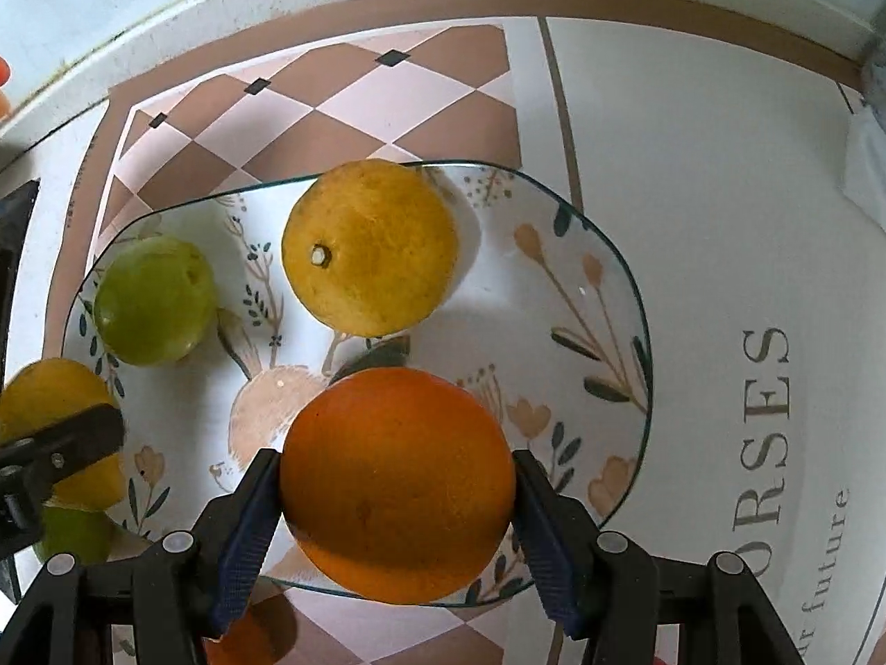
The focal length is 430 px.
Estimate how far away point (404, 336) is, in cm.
16.3
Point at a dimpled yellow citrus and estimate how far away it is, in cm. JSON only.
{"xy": [370, 239], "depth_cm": 11.3}
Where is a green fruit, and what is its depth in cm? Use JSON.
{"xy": [155, 299], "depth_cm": 14.5}
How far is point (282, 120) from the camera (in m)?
0.20
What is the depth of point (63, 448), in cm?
10.4
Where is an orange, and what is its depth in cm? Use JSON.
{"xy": [397, 475], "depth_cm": 8.6}
